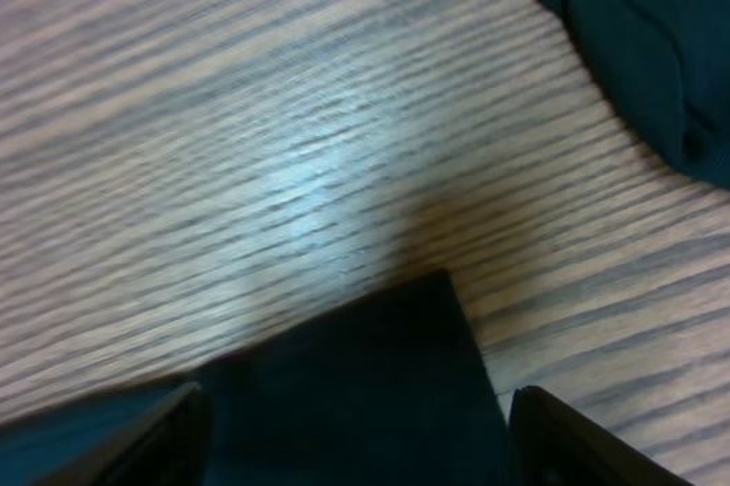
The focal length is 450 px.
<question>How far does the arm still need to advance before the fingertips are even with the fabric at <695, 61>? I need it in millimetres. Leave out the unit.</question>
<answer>41</answer>
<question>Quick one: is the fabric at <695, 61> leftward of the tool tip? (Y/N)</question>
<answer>N</answer>
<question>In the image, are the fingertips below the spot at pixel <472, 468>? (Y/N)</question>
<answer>N</answer>
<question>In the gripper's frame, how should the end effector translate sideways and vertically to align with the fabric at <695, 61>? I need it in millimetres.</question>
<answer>right 78 and up 68</answer>
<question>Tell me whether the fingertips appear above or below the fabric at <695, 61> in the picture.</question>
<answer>below</answer>
